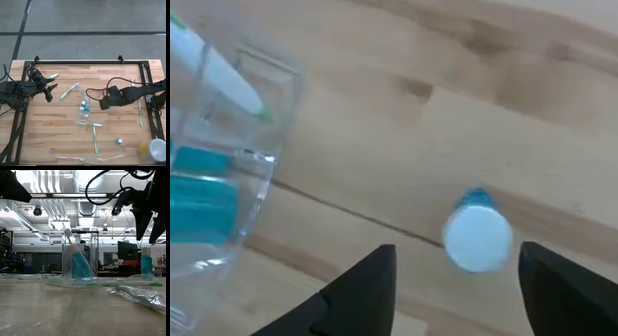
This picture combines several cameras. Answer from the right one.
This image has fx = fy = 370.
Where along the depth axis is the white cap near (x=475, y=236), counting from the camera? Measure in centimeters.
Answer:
about 12.5 centimeters
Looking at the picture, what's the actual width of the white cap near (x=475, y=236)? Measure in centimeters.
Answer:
about 2.3 centimeters
